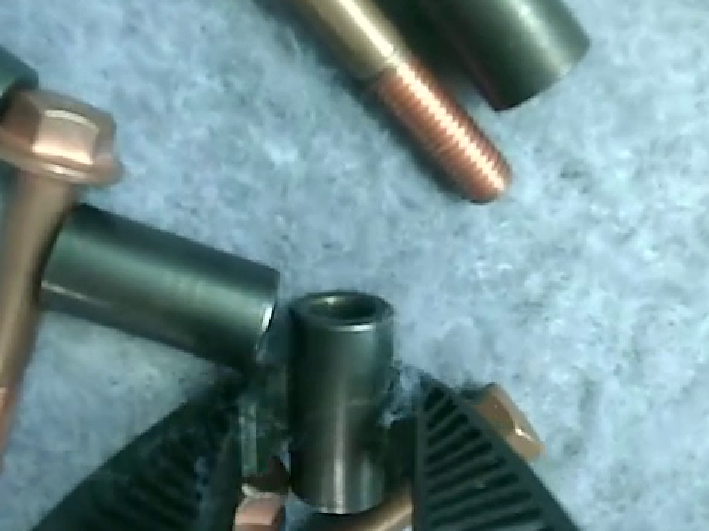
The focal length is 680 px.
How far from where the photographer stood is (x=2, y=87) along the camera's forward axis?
0.304 ft

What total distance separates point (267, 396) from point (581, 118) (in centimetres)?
7.2

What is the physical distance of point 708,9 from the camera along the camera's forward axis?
11.7cm

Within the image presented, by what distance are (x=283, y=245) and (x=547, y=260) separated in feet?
0.156

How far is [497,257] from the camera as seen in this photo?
0.405ft

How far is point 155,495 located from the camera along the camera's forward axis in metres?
0.091

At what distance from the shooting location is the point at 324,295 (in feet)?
0.385

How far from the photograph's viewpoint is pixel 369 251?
0.120 meters

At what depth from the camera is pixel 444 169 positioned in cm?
11.4

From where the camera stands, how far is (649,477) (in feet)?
0.456

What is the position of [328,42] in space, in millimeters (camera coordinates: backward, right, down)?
(-105, -4, -34)

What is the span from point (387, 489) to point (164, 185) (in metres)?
0.063

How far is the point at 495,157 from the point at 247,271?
0.045m

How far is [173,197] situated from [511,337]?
66 millimetres

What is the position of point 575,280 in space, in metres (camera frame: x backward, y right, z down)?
(-0.126, 0.040, 0.003)

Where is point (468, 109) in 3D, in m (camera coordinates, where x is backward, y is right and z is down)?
(-0.116, 0.019, -0.027)

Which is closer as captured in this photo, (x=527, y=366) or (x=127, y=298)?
(x=127, y=298)

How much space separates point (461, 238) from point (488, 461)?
0.040 metres

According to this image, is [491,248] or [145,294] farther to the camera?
[491,248]

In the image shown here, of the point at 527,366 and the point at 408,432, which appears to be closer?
the point at 408,432

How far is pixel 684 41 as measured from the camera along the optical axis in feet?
0.387
